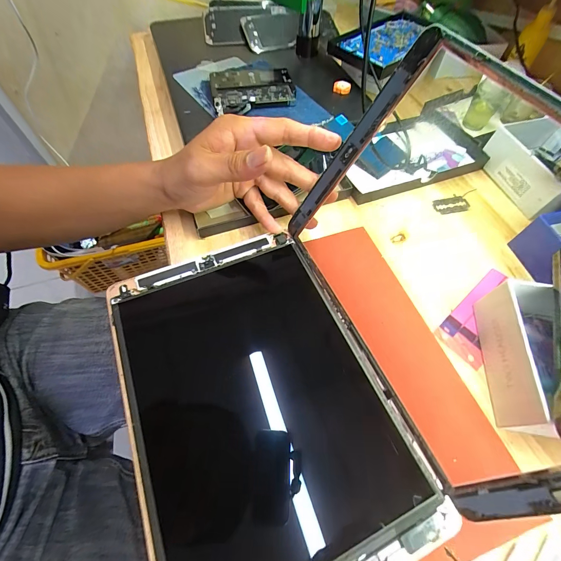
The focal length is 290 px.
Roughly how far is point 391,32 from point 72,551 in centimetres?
71.9

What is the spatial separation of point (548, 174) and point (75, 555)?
0.601m

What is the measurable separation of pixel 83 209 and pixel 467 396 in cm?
36.1

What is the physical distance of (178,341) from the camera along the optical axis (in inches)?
45.12

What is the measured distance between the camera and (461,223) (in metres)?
0.302

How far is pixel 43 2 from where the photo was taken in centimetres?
47.6

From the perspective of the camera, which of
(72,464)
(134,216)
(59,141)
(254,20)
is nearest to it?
(134,216)

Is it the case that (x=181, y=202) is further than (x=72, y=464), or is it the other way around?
(x=72, y=464)

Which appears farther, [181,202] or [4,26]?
[4,26]

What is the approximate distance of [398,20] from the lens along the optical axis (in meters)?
0.404

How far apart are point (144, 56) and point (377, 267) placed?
501 millimetres

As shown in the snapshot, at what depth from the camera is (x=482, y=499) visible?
16.0cm

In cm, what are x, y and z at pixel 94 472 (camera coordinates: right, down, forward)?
(-23.1, 23.9, 35.6)

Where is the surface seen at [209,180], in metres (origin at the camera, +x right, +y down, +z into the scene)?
(-0.053, -0.074, 0.212)

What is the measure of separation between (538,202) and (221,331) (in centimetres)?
101.5

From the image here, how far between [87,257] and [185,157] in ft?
1.935

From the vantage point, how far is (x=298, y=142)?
0.226m

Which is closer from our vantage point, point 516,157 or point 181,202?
point 181,202

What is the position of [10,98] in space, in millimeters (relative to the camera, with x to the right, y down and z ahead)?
(-519, -349, 550)

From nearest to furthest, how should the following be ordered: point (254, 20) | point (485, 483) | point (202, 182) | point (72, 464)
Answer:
point (485, 483) → point (202, 182) → point (72, 464) → point (254, 20)

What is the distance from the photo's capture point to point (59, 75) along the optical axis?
55.9cm

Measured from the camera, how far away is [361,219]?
11.96 inches

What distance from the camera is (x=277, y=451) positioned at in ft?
1.283
